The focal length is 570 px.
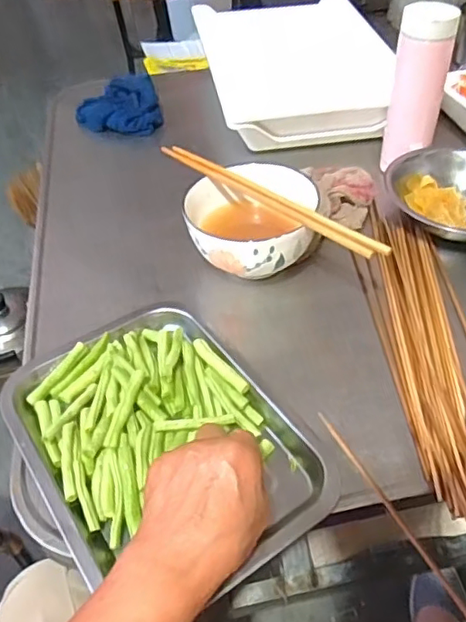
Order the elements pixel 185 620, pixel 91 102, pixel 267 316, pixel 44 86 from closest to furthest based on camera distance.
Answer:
pixel 185 620
pixel 267 316
pixel 91 102
pixel 44 86

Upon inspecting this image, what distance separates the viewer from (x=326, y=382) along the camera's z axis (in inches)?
19.19

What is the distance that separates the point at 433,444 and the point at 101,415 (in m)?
0.26

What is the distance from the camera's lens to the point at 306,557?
1.806ft

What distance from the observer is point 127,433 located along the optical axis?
44.4 centimetres

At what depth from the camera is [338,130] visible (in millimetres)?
717

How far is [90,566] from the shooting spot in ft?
1.21

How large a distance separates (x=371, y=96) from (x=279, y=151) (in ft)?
0.44

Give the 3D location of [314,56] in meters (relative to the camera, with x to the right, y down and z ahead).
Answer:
(0.114, -0.354, 0.791)

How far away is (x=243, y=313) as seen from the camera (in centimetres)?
56.3

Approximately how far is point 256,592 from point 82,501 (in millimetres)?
247

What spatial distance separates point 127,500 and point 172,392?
9.6cm

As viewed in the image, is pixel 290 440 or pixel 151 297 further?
pixel 151 297

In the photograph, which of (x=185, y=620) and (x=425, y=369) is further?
(x=425, y=369)

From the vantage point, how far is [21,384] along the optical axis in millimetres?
481

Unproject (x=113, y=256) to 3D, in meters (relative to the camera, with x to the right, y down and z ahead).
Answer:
(-0.128, -0.058, 0.619)

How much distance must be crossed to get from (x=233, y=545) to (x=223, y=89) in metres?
0.60

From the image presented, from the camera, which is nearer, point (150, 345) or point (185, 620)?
point (185, 620)

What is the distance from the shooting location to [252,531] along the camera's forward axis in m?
0.34

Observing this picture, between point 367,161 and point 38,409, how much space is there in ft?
1.67

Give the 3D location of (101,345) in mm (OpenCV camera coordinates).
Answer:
(-115, 31, 506)

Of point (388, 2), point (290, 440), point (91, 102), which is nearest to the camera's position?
point (290, 440)

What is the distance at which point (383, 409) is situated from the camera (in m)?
0.46
